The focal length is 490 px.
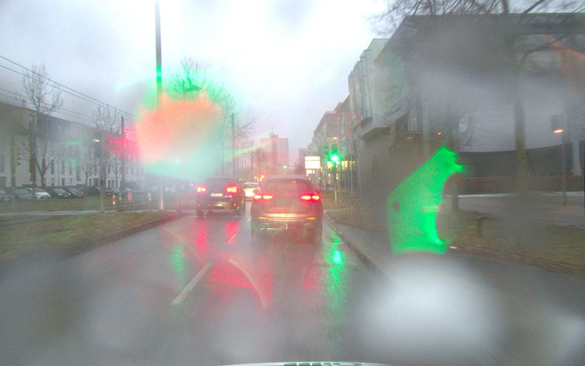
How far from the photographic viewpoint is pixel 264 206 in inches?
466

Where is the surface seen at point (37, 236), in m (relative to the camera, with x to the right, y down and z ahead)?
(-6.37, 1.32, 12.07)

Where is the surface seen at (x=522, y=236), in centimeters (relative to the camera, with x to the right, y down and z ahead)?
(483, 116, 1057)

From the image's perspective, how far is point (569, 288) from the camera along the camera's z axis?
21.0ft

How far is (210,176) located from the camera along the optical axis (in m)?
19.9

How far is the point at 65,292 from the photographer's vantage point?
6671mm

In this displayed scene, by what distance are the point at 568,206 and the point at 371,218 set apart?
951 centimetres

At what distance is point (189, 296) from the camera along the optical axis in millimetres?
6581

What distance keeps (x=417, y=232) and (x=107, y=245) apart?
24.2 feet

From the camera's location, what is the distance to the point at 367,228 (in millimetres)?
14456

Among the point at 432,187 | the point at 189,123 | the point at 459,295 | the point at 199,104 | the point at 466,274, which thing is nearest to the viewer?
the point at 459,295

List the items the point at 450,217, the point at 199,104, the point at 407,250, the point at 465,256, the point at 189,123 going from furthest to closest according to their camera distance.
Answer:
1. the point at 189,123
2. the point at 199,104
3. the point at 450,217
4. the point at 407,250
5. the point at 465,256

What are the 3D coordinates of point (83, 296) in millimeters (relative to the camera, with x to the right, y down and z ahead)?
(-2796, 1446, 6446)

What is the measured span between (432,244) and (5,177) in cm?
6935

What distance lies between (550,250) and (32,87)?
108 feet

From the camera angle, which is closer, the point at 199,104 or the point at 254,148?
the point at 254,148

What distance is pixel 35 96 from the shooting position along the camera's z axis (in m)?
32.9

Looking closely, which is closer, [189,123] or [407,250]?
[407,250]

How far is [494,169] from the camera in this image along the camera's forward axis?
68157 millimetres

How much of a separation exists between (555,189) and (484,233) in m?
35.6

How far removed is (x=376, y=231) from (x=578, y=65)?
6.21 m

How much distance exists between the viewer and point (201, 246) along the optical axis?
36.9 ft

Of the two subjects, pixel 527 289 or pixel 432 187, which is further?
pixel 432 187
